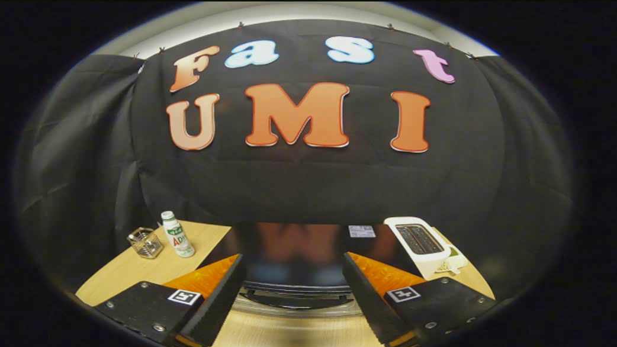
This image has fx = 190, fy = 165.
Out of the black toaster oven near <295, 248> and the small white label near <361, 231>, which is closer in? black toaster oven
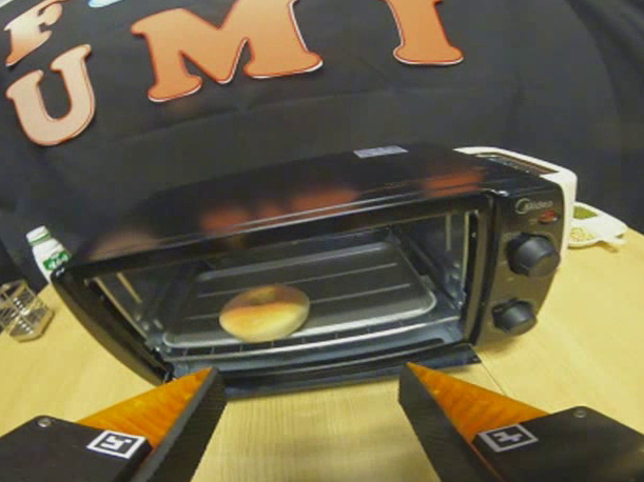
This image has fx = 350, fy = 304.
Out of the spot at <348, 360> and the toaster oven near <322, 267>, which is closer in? spot at <348, 360>
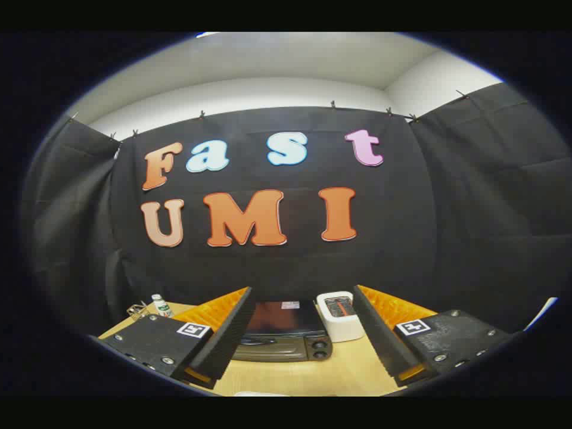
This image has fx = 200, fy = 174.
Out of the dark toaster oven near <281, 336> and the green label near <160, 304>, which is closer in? dark toaster oven
